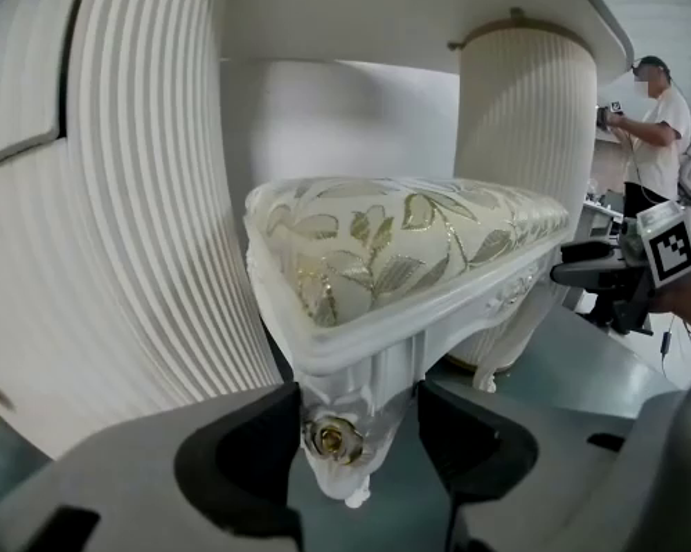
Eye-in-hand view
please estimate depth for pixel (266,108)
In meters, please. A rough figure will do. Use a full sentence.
Seen from the camera, pixel (266,108) lies at a depth of 0.42 m.
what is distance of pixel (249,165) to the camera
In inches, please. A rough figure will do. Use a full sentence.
Pixel (249,165) sits 19 in from the camera.
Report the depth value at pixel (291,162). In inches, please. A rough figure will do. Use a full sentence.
The camera sees pixel (291,162) at a depth of 20 in.
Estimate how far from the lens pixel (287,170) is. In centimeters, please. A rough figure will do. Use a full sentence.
Pixel (287,170) is at a depth of 51 cm.
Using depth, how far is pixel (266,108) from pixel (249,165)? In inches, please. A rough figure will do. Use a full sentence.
Going straight from pixel (266,108) to pixel (249,165) covers 6 in.
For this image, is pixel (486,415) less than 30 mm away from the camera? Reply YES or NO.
NO
